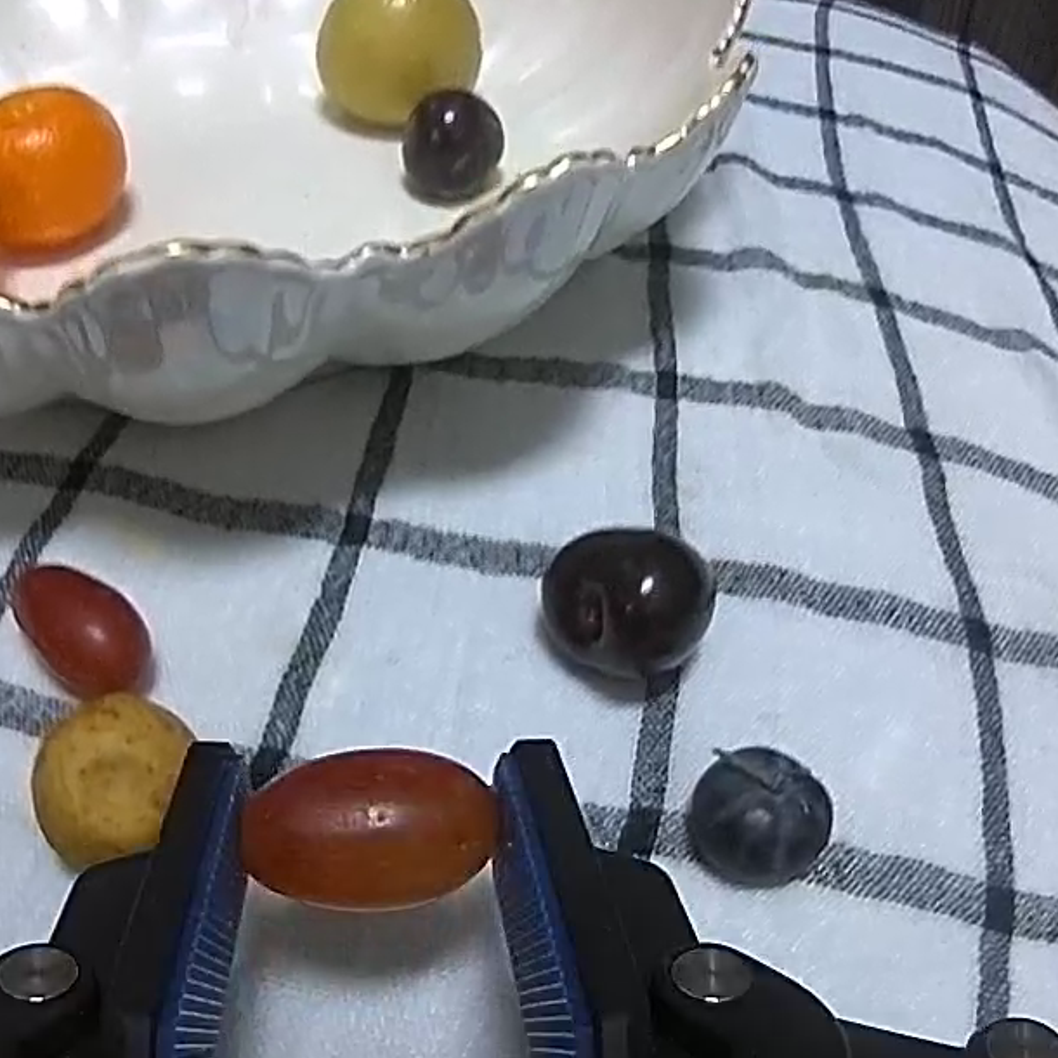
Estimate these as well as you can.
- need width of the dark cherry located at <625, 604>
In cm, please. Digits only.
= 2.8
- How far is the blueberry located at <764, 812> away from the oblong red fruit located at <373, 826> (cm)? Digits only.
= 6.5
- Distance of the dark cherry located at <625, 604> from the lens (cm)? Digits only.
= 16.1
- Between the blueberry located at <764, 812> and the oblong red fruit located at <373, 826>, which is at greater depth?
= blueberry
